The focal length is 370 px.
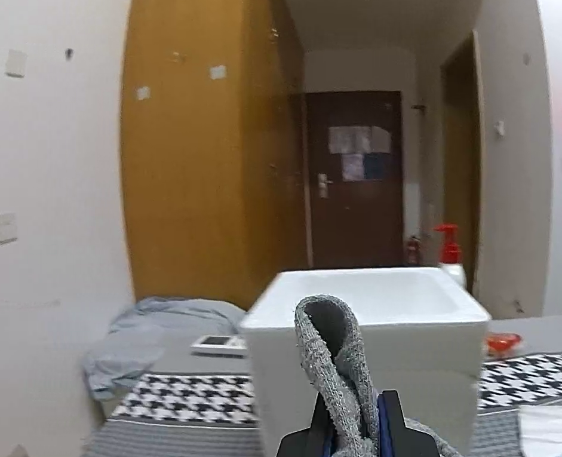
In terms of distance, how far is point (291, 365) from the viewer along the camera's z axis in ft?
0.792

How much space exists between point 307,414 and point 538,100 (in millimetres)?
1631

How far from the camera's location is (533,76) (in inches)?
49.92

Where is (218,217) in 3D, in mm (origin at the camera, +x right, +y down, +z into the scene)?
(-260, -50, 1529)

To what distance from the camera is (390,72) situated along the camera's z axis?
12.106ft

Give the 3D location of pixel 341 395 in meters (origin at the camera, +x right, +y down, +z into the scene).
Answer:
(0.015, 0.044, 0.090)

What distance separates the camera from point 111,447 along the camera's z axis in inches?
13.37

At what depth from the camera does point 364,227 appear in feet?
12.805

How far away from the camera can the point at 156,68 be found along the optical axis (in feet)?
4.933

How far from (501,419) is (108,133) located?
1674 mm

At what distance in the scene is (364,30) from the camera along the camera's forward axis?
3191 millimetres

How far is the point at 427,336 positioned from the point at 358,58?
4091 millimetres

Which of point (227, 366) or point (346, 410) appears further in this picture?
point (227, 366)

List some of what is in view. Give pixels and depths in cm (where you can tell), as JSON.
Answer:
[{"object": "red packet", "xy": [503, 343], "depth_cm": 44.6}, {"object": "grey knitted sock", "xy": [337, 368], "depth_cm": 10.1}, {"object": "open white foam box", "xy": [365, 328]}]

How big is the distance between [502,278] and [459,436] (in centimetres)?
177.6

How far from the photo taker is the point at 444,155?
2693 mm

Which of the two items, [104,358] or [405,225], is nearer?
[104,358]

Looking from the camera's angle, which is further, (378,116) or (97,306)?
(378,116)
